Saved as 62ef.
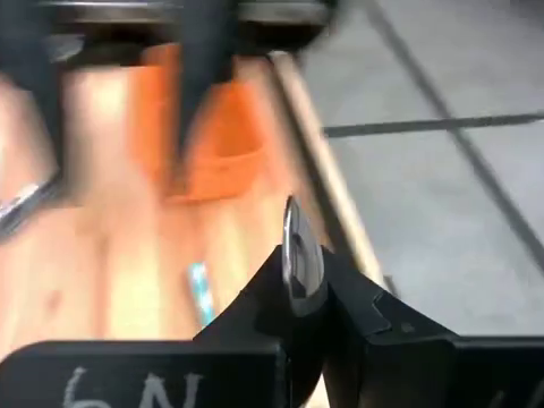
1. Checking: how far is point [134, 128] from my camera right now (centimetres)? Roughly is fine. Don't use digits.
forty-nine centimetres
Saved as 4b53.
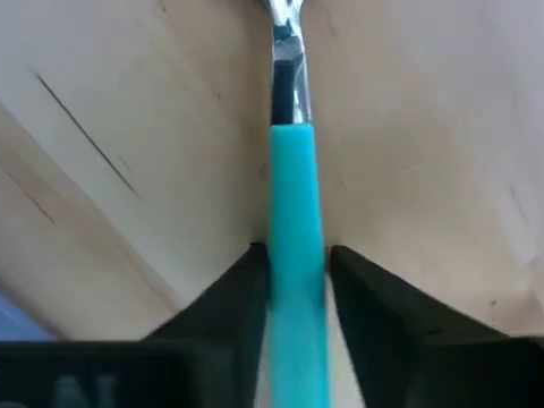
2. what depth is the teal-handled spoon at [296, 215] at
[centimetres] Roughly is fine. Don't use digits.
eight centimetres
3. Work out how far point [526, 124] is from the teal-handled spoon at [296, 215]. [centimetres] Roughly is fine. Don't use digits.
six centimetres
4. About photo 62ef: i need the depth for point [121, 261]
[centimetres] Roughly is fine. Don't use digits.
thirty-eight centimetres
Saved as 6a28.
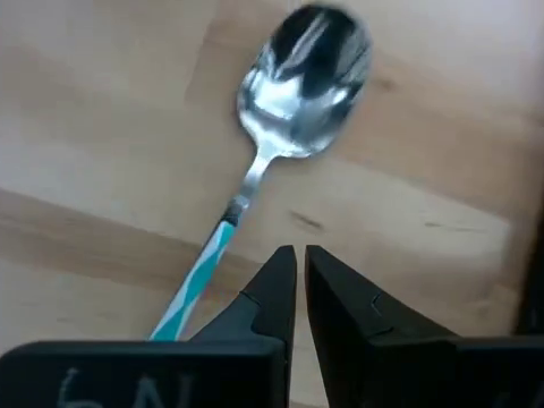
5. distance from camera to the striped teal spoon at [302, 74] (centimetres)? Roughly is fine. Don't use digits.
twelve centimetres
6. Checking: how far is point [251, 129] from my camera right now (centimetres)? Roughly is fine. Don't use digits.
twelve centimetres
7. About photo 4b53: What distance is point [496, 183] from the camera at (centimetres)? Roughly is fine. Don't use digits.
nine centimetres
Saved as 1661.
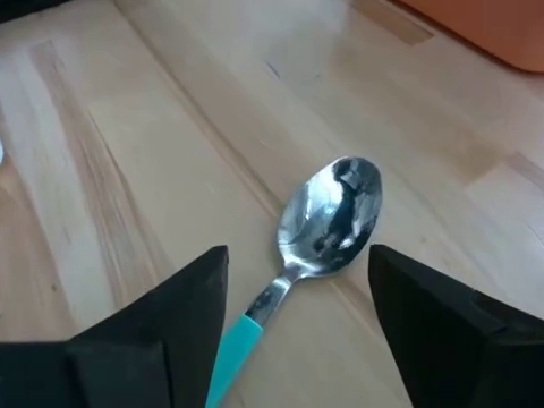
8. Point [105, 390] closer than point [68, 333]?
yep
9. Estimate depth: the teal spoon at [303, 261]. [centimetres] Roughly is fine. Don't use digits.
fifteen centimetres
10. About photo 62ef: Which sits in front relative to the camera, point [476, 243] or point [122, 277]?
point [122, 277]
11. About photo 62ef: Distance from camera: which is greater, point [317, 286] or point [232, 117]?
point [232, 117]
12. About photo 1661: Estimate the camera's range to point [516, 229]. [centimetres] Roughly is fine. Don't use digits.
sixteen centimetres
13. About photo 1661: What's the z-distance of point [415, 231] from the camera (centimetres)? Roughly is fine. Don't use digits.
sixteen centimetres
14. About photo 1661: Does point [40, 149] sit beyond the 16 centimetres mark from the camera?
yep
